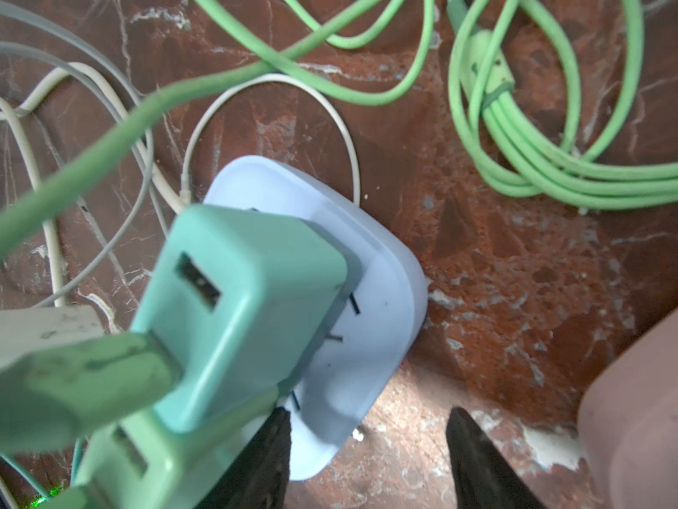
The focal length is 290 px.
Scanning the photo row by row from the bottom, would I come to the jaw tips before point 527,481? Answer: no
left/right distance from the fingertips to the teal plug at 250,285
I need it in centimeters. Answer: left 1.9 cm
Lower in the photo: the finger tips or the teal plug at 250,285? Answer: the finger tips
